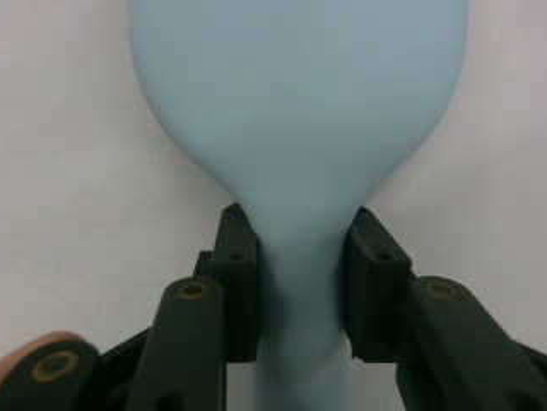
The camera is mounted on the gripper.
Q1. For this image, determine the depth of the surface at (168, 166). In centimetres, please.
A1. 11.7cm

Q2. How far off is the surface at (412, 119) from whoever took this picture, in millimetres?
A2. 71mm

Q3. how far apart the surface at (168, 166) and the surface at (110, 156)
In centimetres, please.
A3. 1.9cm

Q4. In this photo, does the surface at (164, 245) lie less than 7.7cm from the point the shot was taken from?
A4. no

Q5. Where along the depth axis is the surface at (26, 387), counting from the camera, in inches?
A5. 2.0in

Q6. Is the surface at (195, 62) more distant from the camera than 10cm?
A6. no

